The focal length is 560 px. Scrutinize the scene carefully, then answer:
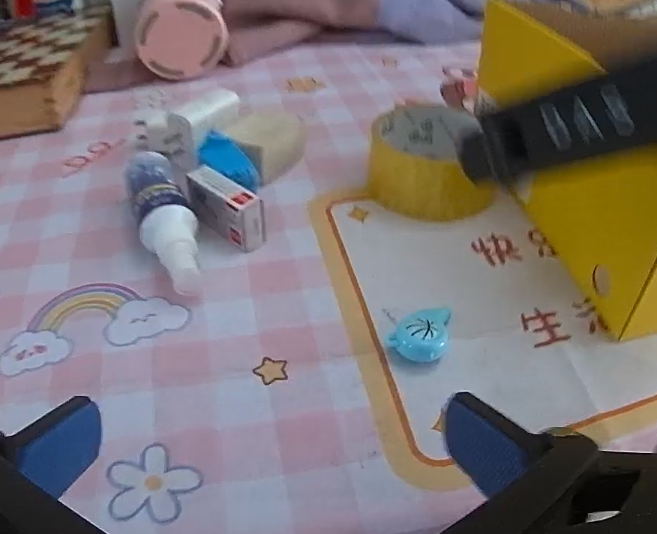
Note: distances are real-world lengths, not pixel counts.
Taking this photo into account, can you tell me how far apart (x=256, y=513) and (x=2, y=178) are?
0.341 m

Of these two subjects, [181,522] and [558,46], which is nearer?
[181,522]

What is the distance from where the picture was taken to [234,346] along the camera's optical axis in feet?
0.885

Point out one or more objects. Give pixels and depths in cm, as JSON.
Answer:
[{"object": "white spray bottle", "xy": [161, 216], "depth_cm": 29.8}, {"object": "small blue clip", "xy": [418, 334], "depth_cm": 26.1}, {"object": "yellow tape roll", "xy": [424, 167], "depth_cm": 32.8}]

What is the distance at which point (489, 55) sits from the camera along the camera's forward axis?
366 mm

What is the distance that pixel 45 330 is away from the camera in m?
0.272

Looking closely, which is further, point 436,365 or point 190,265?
point 190,265

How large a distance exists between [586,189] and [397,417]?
162 millimetres

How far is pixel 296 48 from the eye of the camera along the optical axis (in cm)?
58.5

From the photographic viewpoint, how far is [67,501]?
20.1cm

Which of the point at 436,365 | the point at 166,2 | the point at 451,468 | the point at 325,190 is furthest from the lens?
the point at 166,2

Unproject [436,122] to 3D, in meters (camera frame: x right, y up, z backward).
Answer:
(0.075, 0.098, -0.368)

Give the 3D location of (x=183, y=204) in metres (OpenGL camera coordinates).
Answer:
(-0.082, 0.036, -0.310)

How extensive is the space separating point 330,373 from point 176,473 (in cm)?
8.5

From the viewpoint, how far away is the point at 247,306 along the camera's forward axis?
0.954 feet

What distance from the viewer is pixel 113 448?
222 mm

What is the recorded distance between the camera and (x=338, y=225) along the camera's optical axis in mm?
344

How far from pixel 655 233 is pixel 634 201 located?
21mm
